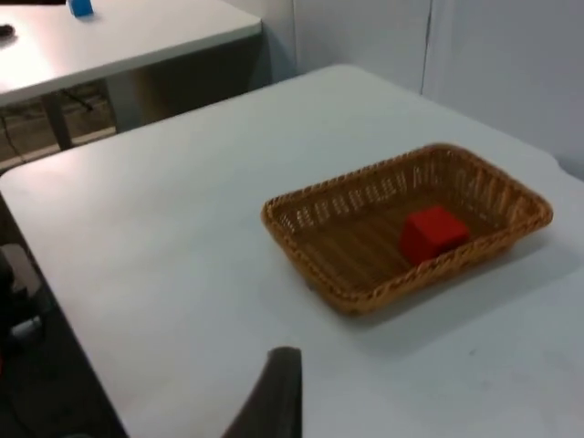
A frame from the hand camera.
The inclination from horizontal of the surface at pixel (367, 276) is 1°.
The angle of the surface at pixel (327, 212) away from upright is 17°.
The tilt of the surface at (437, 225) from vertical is 88°.
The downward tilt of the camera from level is 37°.
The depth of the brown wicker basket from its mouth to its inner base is 52 mm.
